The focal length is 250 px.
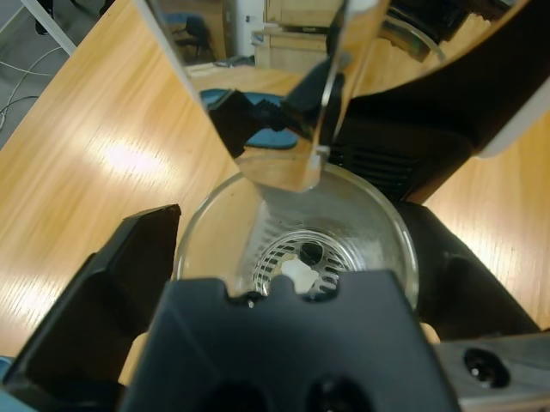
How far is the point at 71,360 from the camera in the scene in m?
0.062

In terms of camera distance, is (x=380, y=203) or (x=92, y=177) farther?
(x=92, y=177)

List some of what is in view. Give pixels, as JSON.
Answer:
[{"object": "chrome spout", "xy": [288, 129]}, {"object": "clear glass tumbler", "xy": [296, 241]}]

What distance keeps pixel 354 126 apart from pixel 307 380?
0.065 metres

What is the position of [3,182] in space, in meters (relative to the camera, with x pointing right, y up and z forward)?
(-0.287, 0.042, 0.255)

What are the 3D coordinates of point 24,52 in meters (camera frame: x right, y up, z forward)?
(-1.822, 1.209, 1.708)

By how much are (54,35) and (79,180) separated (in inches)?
58.35

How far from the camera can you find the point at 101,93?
27.6 centimetres

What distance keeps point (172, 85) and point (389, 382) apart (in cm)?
30.9

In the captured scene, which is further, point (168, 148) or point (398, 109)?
point (168, 148)

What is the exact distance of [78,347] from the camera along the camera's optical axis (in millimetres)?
65

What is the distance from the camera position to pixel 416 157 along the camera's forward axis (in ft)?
0.254

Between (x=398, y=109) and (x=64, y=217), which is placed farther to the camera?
(x=64, y=217)

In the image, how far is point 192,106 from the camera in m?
0.250

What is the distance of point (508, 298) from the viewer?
6.4 cm

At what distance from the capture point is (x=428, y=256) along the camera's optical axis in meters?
0.082

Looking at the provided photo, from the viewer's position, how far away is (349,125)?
74 millimetres

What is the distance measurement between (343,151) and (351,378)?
0.067 meters
